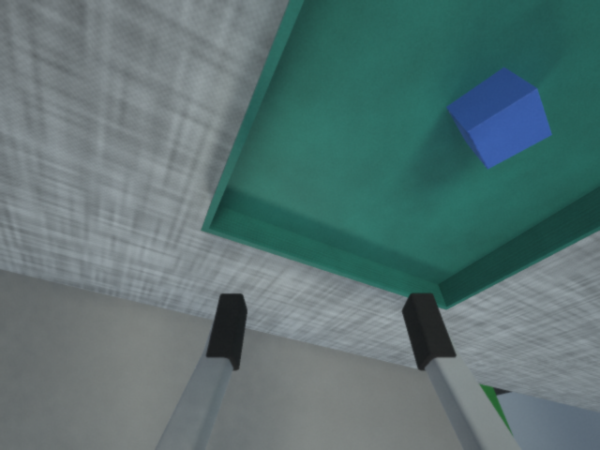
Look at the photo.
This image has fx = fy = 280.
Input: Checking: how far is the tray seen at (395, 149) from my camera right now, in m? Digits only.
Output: 0.140
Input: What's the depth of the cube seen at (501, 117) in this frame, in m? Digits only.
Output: 0.104
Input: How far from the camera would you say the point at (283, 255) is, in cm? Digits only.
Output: 17.1
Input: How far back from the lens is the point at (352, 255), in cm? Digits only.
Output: 20.0
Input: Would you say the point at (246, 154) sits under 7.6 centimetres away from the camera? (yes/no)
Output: no
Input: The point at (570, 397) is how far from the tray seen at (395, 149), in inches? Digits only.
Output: 25.5
